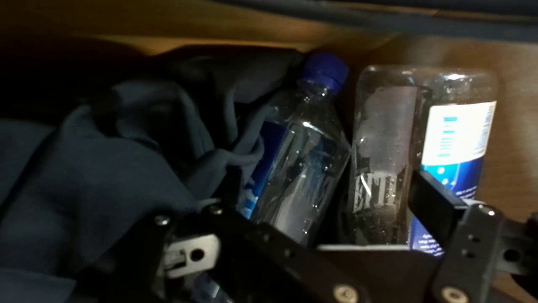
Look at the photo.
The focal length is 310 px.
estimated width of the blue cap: 28 millimetres
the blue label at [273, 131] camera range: 171 millimetres
